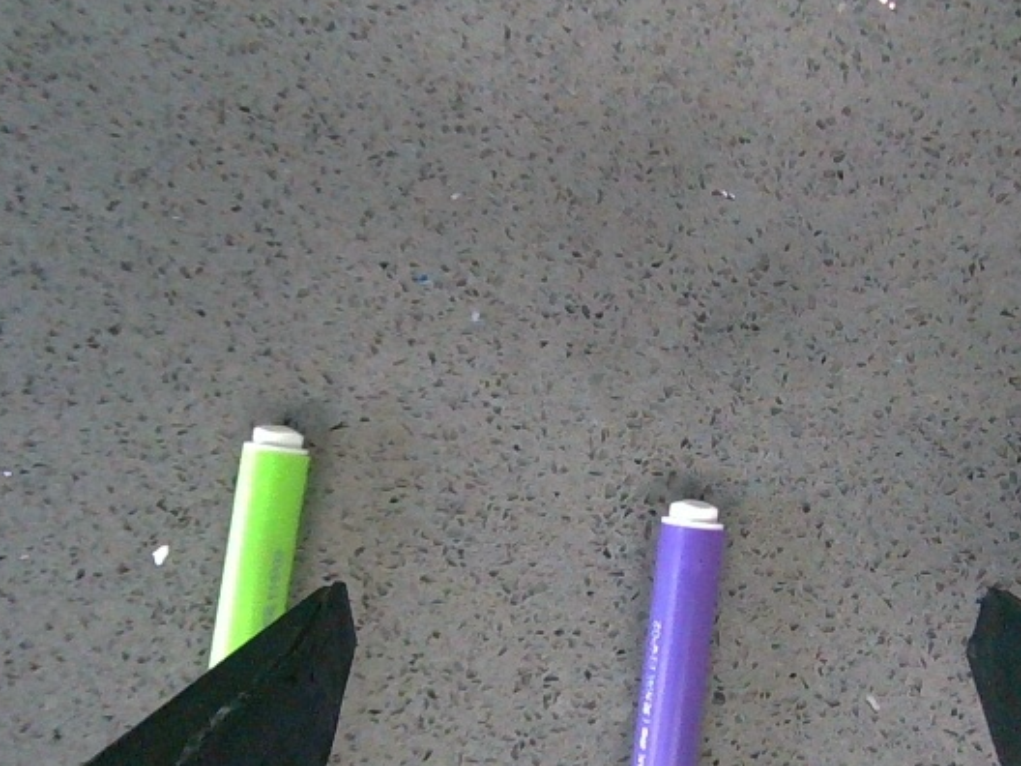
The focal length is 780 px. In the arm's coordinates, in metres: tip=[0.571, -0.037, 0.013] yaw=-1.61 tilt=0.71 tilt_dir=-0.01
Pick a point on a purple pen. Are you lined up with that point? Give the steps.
Purple pen: at (670, 695)
Spot straight below the gripper: (624, 611)
Gap right in the image: about 0.011 m
Gap up in the image: about -0.020 m
Image right, in the arm's axes = (cos(yaw), sin(yaw)) = (cos(-1.61), sin(-1.61)) = (-0.039, -0.999)
Image up, in the arm's axes = (-sin(yaw), cos(yaw)) = (0.999, -0.039)
Move = gap right * image right + gap up * image up = 0.011 * (-0.039, -0.999) + (-0.020) * (0.999, -0.039) = (-0.020, -0.010) m
New position = tip + move = (0.571, -0.037) + (-0.020, -0.010) = (0.551, -0.047) m
Distance to move = sqrt((-0.020)^2 + (-0.010)^2) = 0.022 m
Lined up (within 0.02 m)? 0.022 >= 0.02, so no
